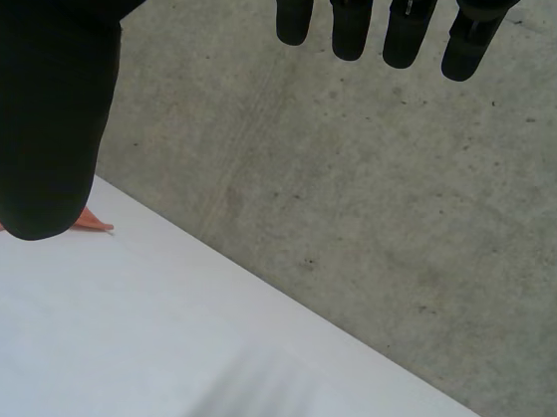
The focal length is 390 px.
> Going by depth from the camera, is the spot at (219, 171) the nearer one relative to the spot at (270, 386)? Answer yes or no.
no
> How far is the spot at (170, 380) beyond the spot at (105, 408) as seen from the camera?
6.2 cm
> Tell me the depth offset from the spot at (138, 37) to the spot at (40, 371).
-43.2 cm
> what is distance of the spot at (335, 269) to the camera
69.5 cm
